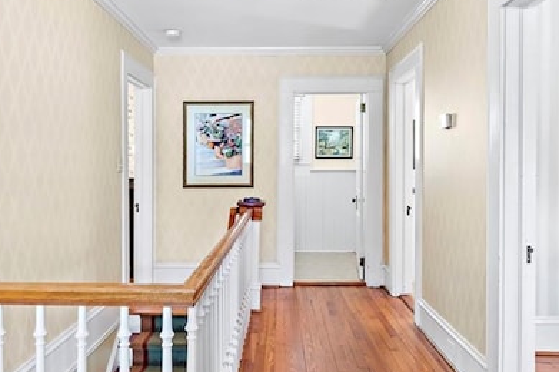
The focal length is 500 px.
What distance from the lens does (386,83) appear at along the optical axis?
5363mm

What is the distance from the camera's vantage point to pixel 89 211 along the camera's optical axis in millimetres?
3396

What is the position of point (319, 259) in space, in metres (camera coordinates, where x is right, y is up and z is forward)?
(0.55, -1.02, 7.02)

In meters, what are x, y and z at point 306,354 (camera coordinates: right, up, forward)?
(0.18, -1.17, 3.54)

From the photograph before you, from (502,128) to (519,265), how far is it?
71cm

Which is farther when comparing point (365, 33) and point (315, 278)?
point (315, 278)

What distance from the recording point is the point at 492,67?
8.82 feet

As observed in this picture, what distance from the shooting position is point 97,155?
355 cm

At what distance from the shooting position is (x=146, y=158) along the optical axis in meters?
5.16

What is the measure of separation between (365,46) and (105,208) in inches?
125

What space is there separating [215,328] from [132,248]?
3.66 meters

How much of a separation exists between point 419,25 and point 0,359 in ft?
12.3

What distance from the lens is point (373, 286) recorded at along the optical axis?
5.45 meters

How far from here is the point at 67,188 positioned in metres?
3.03

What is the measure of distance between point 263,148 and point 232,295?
114 inches

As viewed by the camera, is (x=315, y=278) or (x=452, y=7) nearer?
(x=452, y=7)

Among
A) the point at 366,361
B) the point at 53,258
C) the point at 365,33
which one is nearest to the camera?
the point at 53,258

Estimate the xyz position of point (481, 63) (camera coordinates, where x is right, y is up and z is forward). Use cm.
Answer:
(114, 69, 286)

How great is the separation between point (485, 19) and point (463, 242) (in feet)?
4.32

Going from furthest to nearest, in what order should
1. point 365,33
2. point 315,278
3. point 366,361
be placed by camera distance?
point 315,278 → point 365,33 → point 366,361

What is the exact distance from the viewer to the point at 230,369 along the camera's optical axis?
2.62m

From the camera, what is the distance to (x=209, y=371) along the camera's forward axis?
1965 millimetres

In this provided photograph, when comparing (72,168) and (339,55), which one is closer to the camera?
(72,168)
